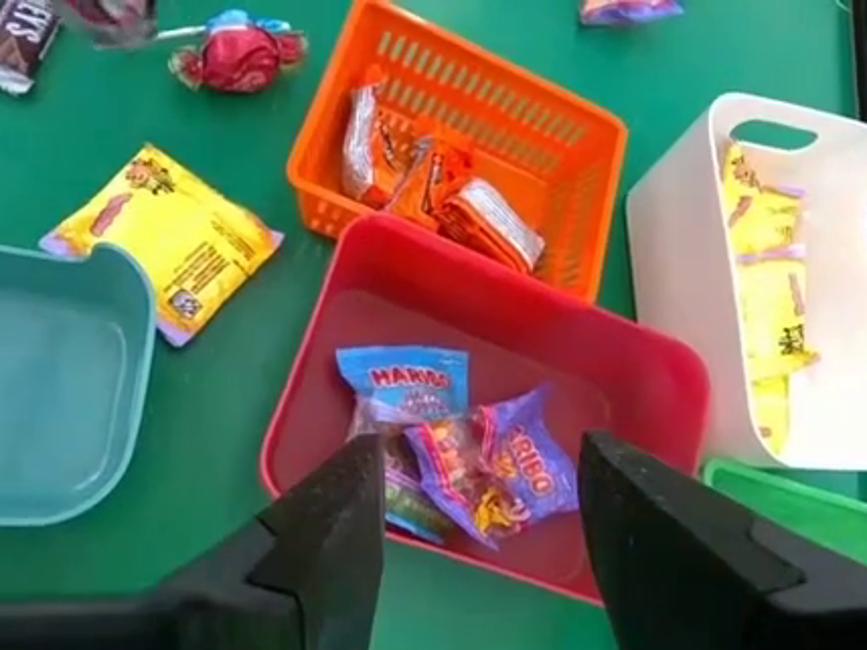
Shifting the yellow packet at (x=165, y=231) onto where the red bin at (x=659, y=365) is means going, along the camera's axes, 9.1 inches right, 2.4 inches down and 1.0 inches forward.
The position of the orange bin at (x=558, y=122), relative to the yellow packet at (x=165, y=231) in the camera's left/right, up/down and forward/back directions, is 7.4 inches right, 2.7 inches up and 2.1 inches forward.
